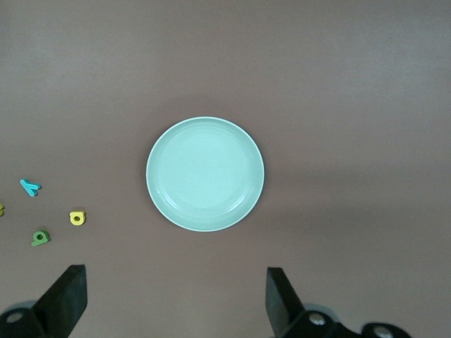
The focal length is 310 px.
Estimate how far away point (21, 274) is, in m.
0.580
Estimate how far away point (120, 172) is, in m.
0.541
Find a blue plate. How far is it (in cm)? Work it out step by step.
Position in the image: (205, 168)
Endpoints: (146, 174), (263, 174)
Apparent span = 263 - 146 = 117 px
Physical span: about 19.7 cm
Distance = focal length * physical span / apparent span = 310 * 19.7 / 117 = 52.2 cm
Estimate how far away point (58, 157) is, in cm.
53.7
